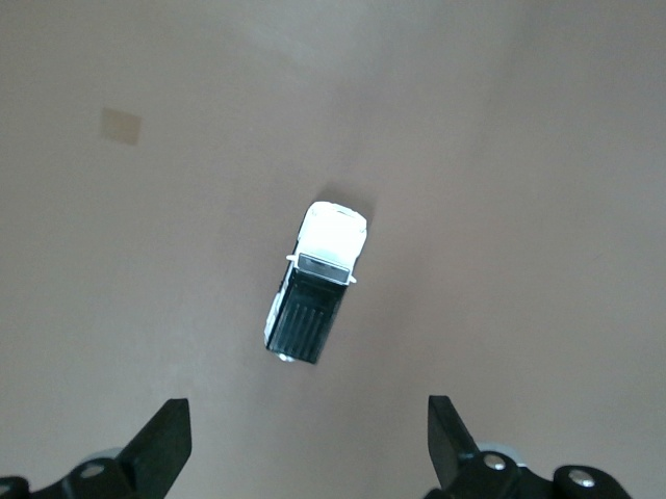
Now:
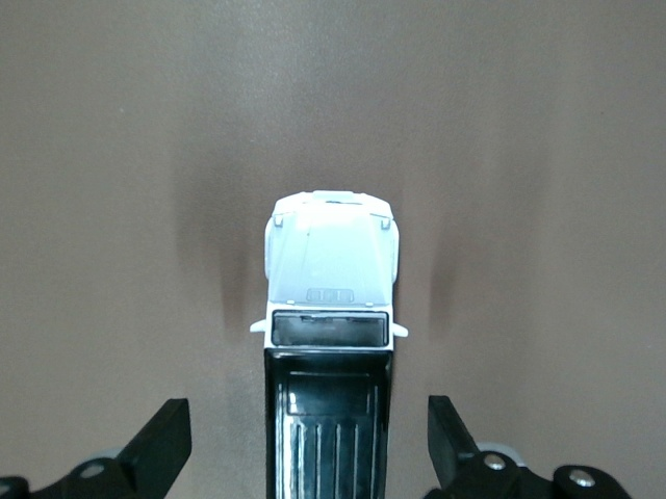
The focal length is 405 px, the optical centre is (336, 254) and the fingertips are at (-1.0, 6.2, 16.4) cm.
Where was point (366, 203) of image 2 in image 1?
[356, 217]
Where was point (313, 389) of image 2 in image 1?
[309, 291]
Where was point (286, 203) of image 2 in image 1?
[318, 205]
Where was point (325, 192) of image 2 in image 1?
[338, 205]
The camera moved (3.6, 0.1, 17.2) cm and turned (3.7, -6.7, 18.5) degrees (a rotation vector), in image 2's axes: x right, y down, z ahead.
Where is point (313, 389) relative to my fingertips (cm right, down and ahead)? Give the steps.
Match in image 1: (309, 291)
Lens distortion: small
With the camera's turn undone = (309, 291) rotated by (-3.7, 6.7, -18.5) degrees = (373, 316)
Parallax in y = 316 - 389 = -73 px
Pixels from centre = 316 - 254 = 62 px
Depth = (focal length * move down - pixels from centre * move ahead) / parallax = (405 * 0.1 - 62 * 17.2) / (-73) = (40.5 - 1066.4) / (-73) = -1025.9 / (-73) = 14.1 cm
Right of the camera = (x - centre x) * depth / focal length = (313 - 336) * 14.1 / 405 = -0.8 cm
Down from the camera = (y - centre y) * depth / focal length = (389 - 254) * 14.1 / 405 = 4.7 cm
Offset = (right, down, depth) - fingertips = (-0.8, 4.7, 14.1) - (-1.0, 6.2, 16.4) = (0.2, -1.5, -2.3) cm
Between the fingers? maybe
